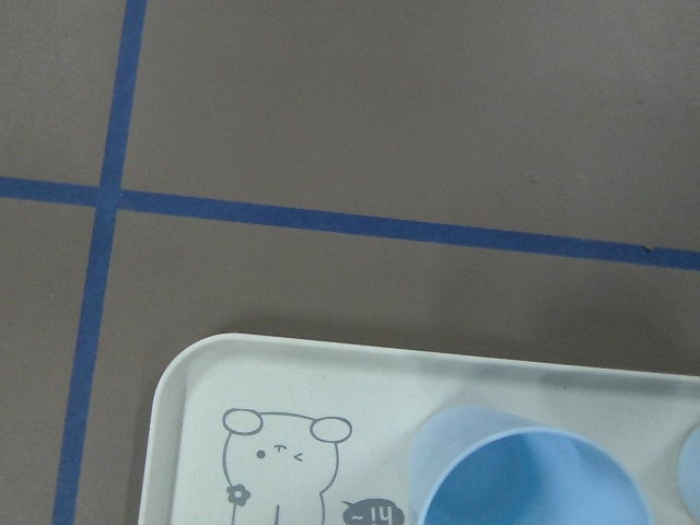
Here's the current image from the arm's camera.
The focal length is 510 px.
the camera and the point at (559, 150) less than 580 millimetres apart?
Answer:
Yes
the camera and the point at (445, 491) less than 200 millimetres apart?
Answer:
No
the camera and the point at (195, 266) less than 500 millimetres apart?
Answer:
Yes
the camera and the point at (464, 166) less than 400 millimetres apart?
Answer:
Yes
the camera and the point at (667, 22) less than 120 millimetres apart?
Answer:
No
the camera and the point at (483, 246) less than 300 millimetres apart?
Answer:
Yes
